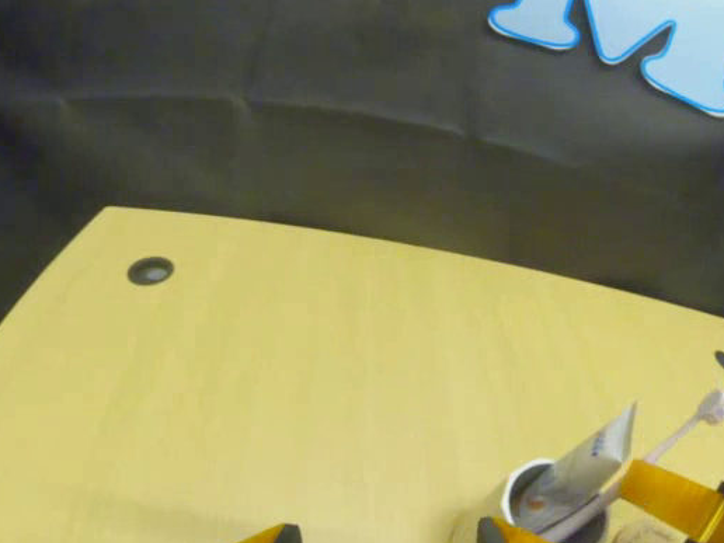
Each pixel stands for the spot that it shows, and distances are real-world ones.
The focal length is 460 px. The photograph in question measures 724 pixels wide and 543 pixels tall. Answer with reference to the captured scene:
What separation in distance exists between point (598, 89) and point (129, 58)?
2.217 ft

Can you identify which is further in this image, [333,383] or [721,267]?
[721,267]

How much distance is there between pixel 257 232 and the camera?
637 millimetres

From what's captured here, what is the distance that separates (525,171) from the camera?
611mm

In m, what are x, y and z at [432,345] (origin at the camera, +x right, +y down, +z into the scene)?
(0.080, 0.095, 0.491)

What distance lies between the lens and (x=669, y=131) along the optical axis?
20.73 inches

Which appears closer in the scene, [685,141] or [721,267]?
[685,141]

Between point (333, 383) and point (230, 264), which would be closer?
point (333, 383)

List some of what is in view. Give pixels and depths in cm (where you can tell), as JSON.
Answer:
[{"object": "wooden desktop", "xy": [201, 393], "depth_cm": 37.5}, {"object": "toothpaste tube", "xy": [601, 466], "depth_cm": 20.2}, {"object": "toothbrush", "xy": [706, 409]}, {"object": "white cup", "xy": [505, 503], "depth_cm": 23.1}]

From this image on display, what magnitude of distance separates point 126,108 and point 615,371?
0.84 metres

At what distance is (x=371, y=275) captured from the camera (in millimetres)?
589

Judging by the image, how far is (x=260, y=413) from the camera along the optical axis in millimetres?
369

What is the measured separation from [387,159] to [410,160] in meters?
0.03

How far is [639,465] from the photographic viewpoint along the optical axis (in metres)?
0.21

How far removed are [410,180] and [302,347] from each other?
33.3 centimetres

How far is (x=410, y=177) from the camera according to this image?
2.093 ft

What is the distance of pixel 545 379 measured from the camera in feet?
1.55

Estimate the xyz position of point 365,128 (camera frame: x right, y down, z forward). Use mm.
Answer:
(2, -231, 600)
